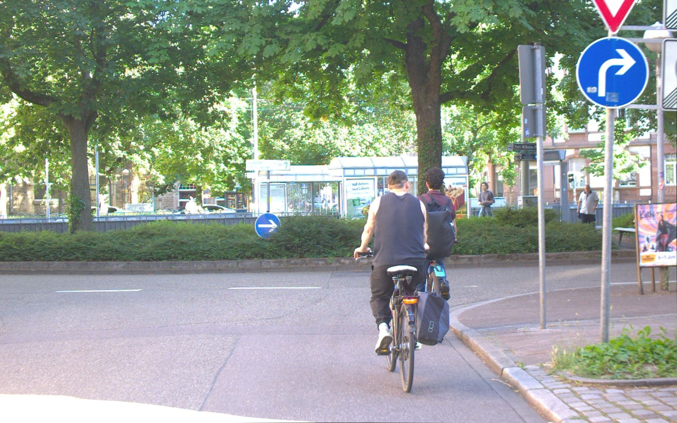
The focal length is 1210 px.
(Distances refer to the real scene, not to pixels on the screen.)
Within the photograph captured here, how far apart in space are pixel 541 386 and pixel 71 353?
16.8ft

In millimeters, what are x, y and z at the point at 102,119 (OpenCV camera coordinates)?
(-5959, -2221, 30723)

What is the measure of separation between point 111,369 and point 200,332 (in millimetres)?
2646

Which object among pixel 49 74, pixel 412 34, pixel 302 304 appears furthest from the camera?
pixel 49 74

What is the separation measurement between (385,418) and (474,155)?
48.1 m

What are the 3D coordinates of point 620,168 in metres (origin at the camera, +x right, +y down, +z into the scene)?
(17.57, -2.39, 74.78)

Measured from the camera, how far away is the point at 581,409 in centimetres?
841

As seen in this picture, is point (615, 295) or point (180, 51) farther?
point (180, 51)

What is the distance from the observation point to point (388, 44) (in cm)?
2754

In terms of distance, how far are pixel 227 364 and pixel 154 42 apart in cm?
2239

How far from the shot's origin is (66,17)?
26339 mm

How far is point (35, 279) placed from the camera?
78.4 ft

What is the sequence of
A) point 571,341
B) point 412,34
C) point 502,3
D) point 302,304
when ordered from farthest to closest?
point 412,34 → point 502,3 → point 302,304 → point 571,341

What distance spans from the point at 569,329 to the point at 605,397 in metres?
4.04

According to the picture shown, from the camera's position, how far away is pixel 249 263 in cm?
2643

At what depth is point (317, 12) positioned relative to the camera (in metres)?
26.3

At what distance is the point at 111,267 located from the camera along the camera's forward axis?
27.1 m

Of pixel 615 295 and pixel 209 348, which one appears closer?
pixel 209 348

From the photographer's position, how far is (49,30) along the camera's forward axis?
27760 millimetres

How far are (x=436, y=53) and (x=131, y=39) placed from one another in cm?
698

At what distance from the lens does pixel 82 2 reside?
27182 mm

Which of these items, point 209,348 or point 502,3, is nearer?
point 209,348

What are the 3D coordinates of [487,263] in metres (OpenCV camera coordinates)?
(3.24, 1.21, 25.97)
